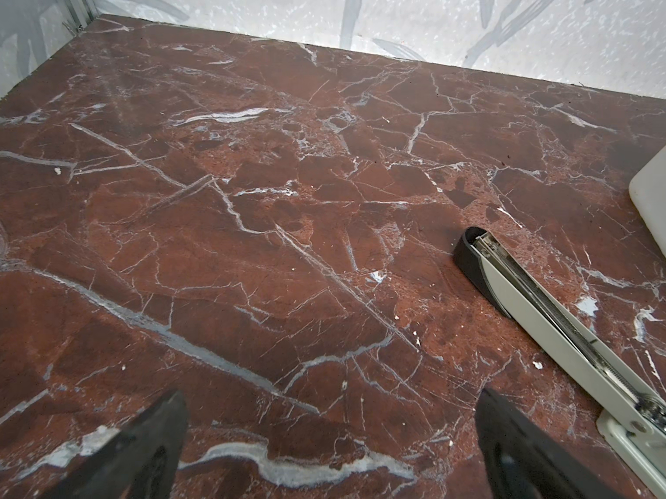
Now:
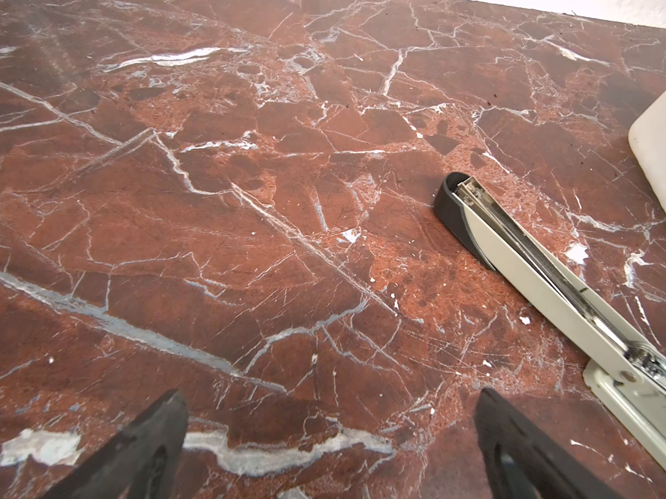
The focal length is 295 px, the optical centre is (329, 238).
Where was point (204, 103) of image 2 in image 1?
[254, 155]
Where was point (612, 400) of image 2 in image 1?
[625, 449]
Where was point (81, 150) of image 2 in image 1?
[153, 191]
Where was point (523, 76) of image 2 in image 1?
[534, 140]
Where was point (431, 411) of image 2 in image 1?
[449, 442]
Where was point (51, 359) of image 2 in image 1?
[123, 367]
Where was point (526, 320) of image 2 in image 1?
[539, 365]
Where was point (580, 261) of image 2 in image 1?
[591, 313]
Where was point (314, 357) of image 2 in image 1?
[344, 383]
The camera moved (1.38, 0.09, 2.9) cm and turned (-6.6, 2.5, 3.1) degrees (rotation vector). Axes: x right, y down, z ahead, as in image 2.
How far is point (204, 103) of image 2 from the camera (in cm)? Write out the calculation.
Same point in image 1: (254, 155)
Lens distortion: small, but non-square pixels can throw off triangulation
Depth by eye ~ 24.7 cm
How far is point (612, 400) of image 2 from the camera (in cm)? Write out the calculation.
Same point in image 1: (625, 449)
Lens distortion: small, but non-square pixels can throw off triangulation
Depth by eye ~ 16.8 cm
